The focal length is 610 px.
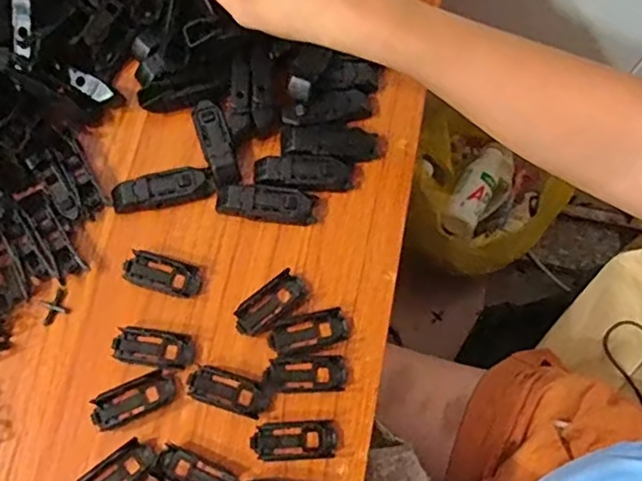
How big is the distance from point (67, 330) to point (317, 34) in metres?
0.241

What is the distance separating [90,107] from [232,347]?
0.200m

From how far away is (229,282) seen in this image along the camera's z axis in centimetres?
39.8

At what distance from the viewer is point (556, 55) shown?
338mm

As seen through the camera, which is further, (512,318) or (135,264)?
(512,318)

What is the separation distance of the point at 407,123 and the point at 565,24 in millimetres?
410

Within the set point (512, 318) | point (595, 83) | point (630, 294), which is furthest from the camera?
point (512, 318)

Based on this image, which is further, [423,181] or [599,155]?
[423,181]

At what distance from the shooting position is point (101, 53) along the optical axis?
0.440 metres

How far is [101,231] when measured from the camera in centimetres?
40.3

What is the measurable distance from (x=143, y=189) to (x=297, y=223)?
4.10 inches

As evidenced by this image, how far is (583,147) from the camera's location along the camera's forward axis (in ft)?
1.121

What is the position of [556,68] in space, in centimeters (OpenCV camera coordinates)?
(12.9, -9.4, 33.6)

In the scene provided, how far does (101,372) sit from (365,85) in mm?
264

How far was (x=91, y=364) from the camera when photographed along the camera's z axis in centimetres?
37.8

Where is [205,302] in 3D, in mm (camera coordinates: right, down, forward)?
(-75, 40, 392)

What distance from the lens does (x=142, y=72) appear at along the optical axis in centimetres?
43.7

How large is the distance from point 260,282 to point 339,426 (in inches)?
4.06

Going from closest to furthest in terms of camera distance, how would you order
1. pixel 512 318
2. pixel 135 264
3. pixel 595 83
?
1. pixel 595 83
2. pixel 135 264
3. pixel 512 318

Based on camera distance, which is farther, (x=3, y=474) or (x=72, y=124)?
(x=72, y=124)

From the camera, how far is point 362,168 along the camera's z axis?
0.429 metres

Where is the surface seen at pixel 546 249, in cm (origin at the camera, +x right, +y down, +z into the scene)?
(39.4, 1.5, 107.3)

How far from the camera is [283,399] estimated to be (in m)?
0.373
